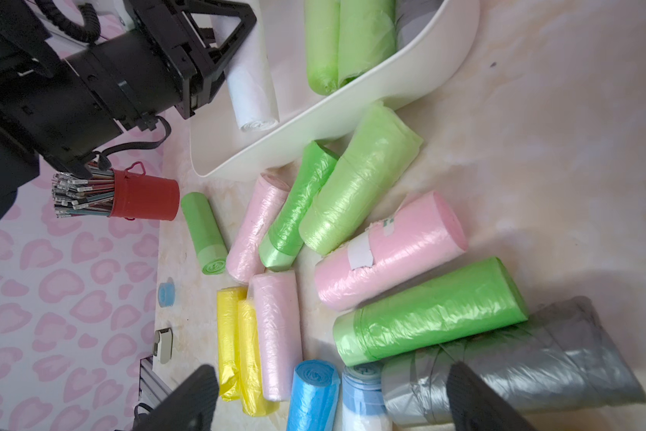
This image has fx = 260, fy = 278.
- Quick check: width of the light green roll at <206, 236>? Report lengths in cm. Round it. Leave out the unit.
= 5
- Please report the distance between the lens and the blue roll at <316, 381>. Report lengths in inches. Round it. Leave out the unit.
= 10
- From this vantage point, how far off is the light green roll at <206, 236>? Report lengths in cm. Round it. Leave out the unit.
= 42
